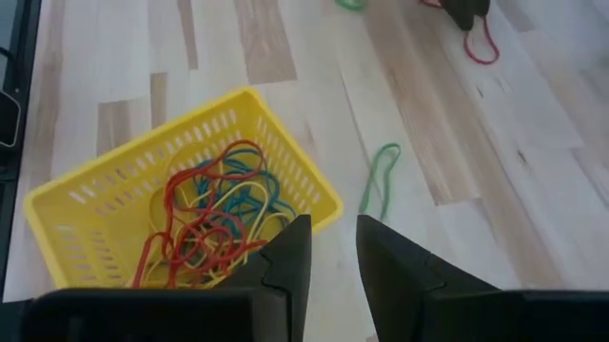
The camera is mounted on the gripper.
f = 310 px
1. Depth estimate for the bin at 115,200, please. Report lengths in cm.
The depth is 21.5 cm.
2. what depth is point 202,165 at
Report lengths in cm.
The depth is 24.0 cm.
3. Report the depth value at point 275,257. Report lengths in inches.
2.8 in, roughly.
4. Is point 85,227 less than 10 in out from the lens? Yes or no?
Yes.
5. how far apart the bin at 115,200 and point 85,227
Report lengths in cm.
About 2.4 cm.
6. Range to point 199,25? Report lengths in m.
0.311 m from the camera.
